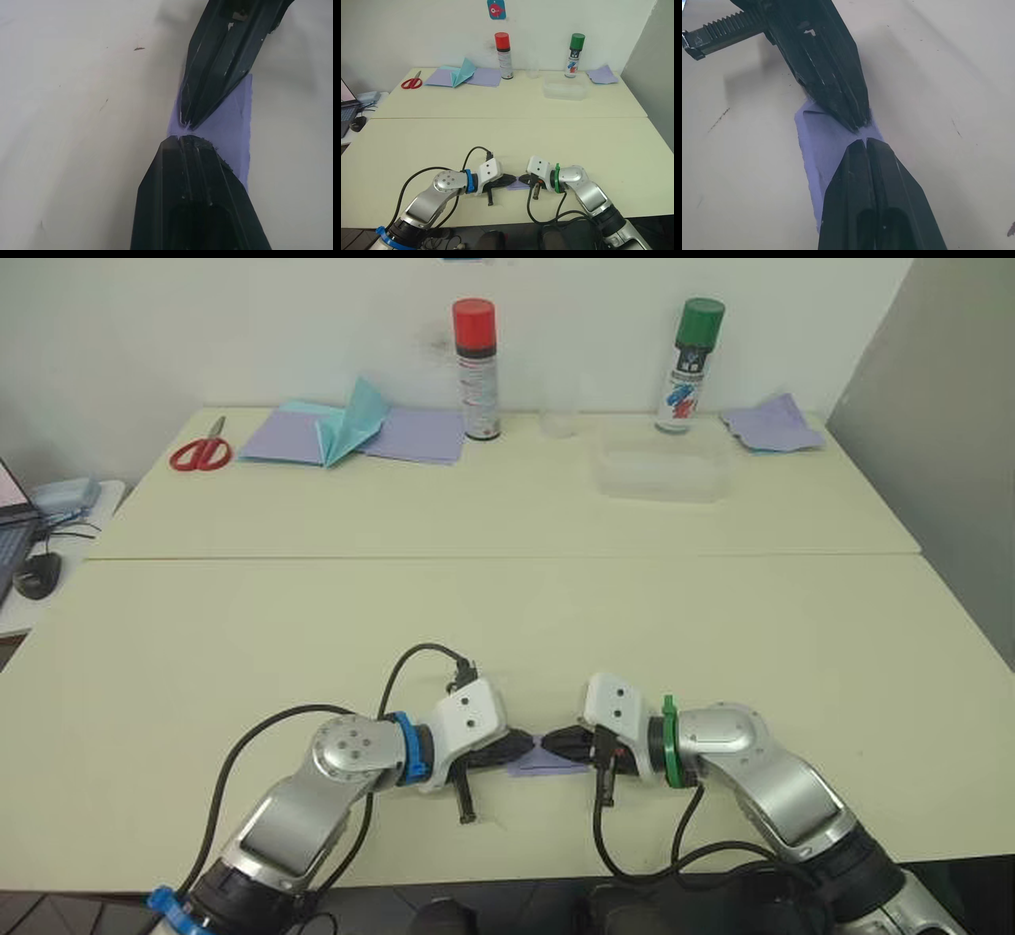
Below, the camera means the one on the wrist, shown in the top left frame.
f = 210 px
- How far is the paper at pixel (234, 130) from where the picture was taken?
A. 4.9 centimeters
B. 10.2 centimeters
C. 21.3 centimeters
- B
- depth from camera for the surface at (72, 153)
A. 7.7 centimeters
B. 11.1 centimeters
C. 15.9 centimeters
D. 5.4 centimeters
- B
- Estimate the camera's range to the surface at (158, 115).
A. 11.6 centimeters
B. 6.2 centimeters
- A
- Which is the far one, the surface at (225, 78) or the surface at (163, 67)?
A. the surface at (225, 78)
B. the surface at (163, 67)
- B
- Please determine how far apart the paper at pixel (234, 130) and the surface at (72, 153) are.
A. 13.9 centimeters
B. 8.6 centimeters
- B
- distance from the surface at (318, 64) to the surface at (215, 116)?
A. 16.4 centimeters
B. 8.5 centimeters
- B
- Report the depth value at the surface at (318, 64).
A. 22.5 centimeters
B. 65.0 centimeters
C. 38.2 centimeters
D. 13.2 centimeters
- D
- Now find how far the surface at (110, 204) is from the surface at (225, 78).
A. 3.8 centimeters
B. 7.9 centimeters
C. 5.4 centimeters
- B
